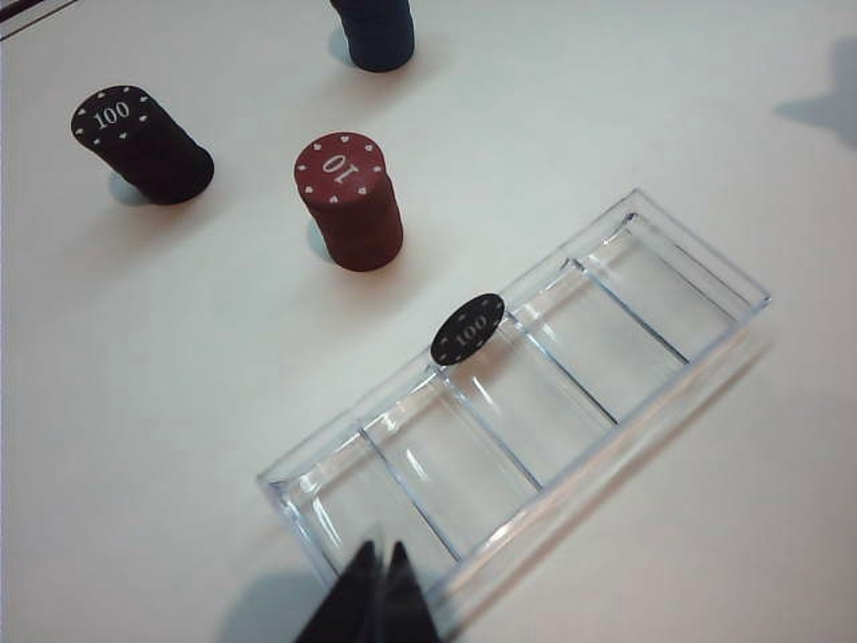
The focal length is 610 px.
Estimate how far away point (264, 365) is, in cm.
27.9
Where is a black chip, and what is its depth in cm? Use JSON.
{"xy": [474, 322], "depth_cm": 25.0}
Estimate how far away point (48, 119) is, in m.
0.359
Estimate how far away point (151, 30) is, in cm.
38.7
